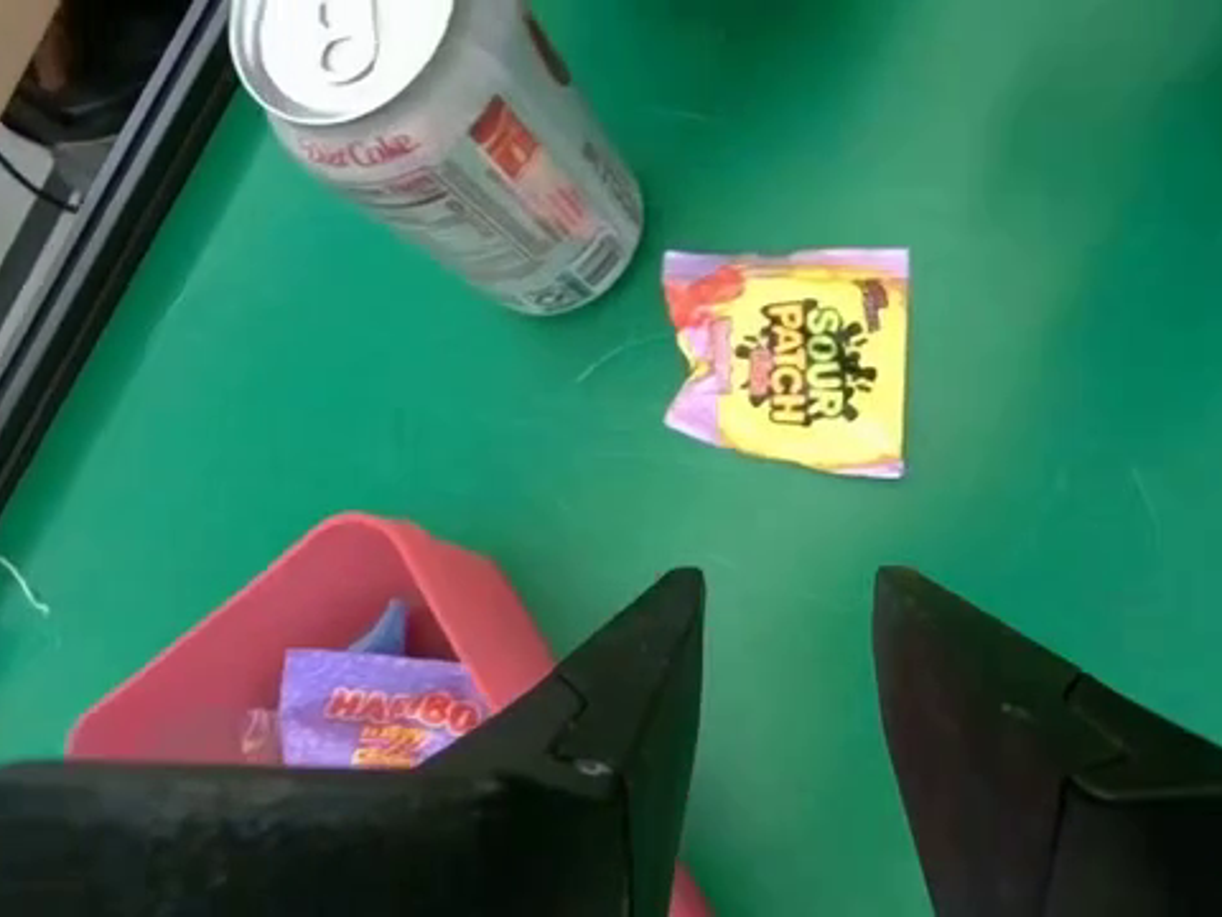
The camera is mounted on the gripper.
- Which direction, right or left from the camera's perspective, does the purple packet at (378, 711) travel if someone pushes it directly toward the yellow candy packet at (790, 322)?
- right
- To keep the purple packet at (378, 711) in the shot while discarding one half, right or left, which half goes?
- right
